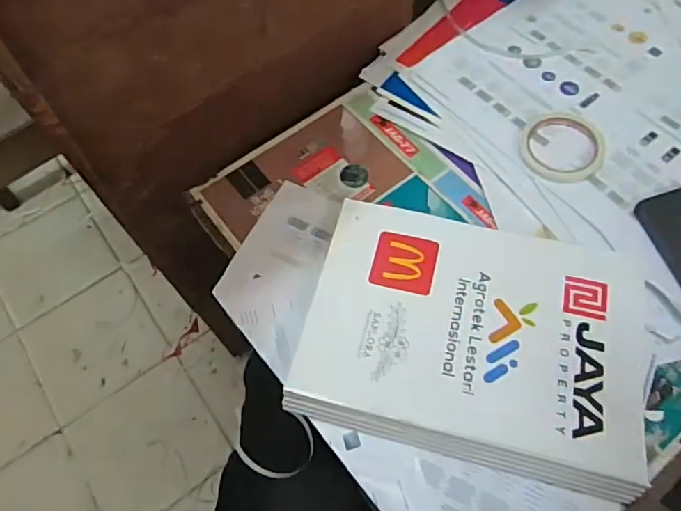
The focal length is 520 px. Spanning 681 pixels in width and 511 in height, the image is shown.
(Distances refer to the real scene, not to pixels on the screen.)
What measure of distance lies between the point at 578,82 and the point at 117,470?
1.186m

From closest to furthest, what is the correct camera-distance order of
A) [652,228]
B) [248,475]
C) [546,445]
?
[546,445] < [652,228] < [248,475]

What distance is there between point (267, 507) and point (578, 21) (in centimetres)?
76.7

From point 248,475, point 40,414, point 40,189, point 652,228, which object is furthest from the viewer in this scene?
point 40,189

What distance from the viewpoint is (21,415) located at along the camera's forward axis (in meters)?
1.232

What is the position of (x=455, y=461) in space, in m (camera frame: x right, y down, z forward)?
(0.106, 0.189, 0.472)

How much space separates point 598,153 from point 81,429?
1.217 meters

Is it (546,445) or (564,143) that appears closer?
(546,445)

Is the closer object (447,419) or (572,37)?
(447,419)

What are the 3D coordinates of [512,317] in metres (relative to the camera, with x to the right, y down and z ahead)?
(0.167, 0.060, 0.501)

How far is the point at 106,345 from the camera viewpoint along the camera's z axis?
50.99 inches

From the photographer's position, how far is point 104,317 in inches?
52.37

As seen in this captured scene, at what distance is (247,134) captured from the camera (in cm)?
71.5

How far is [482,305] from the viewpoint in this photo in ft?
1.673

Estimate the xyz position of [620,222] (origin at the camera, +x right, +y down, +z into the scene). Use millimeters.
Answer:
(309, -37, 571)

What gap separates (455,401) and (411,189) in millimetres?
265

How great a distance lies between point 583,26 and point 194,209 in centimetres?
57.8

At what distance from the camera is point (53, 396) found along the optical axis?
1.252 m

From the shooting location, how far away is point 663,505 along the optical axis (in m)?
1.024

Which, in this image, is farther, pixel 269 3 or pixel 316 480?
pixel 316 480

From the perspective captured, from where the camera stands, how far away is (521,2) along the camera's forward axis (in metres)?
0.745

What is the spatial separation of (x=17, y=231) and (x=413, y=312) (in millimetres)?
1424

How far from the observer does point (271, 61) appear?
648mm
